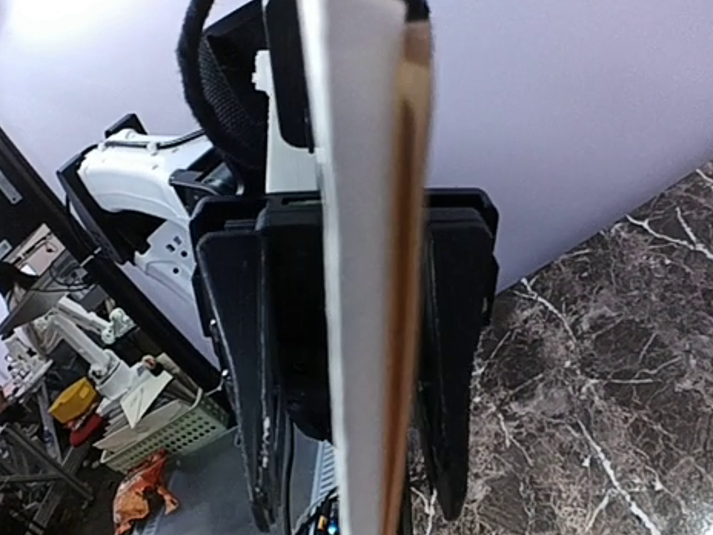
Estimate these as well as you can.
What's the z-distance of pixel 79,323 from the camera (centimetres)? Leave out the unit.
120.7
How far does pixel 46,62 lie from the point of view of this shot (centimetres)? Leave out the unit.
59.0
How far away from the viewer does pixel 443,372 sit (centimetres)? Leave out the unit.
12.3
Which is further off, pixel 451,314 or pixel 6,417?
pixel 6,417
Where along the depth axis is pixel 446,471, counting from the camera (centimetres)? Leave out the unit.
11.3
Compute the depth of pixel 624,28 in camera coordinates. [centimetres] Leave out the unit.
55.9
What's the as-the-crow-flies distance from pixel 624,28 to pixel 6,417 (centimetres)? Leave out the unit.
369.9
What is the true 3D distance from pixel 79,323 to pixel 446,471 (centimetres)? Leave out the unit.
131.5
